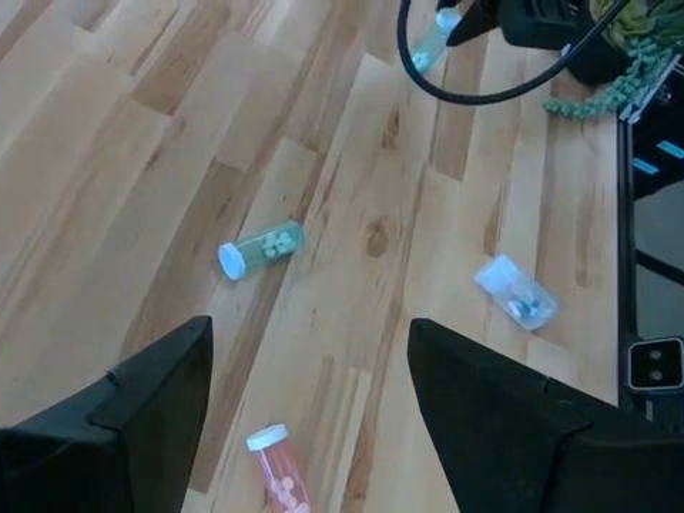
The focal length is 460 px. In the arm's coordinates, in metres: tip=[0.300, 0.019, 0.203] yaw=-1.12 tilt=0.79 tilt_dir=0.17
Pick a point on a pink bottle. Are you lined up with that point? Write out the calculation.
Pink bottle: at (267, 442)
Where the gripper would land, going straight down: (205, 415)
Gap right in the image ≈ 0.037 m
Gap up in the image ≈ -0.016 m
Image right, in the arm's axes = (cos(yaw), sin(yaw)) = (cos(-1.12), sin(-1.12)) = (0.436, -0.900)
Image up, in the arm's axes = (-sin(yaw), cos(yaw)) = (0.900, 0.436)
Move = gap right × image right + gap up × image up = 0.037 × (0.436, -0.900) + (-0.016) × (0.900, 0.436) = (0.002, -0.040) m
New position = tip + move = (0.300, 0.019) + (0.002, -0.040) = (0.302, -0.021) m
Length of the move = √(0.002² + (-0.040)²) = 0.040 m
Lined up (within 0.02 m)? 0.040 ≥ 0.02, so no
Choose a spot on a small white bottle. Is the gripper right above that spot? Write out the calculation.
Small white bottle: at (432, 44)
Where the gripper would land, going straight down: (205, 415)
Gap right in the image ≈ 0.198 m
Gap up in the image ≈ 0.352 m
Image right, in the arm's axes = (cos(yaw), sin(yaw)) = (cos(-1.12), sin(-1.12)) = (0.436, -0.900)
Image up, in the arm's axes = (-sin(yaw), cos(yaw)) = (0.900, 0.436)
Move = gap right × image right + gap up × image up = 0.198 × (0.436, -0.900) + 0.352 × (0.900, 0.436) = (0.403, -0.025) m
New position = tip + move = (0.300, 0.019) + (0.403, -0.025) = (0.703, -0.006) m
Length of the move = √(0.403² + (-0.025)²) = 0.404 m
Lined up (within 0.02 m)? 0.404 ≥ 0.02, so no
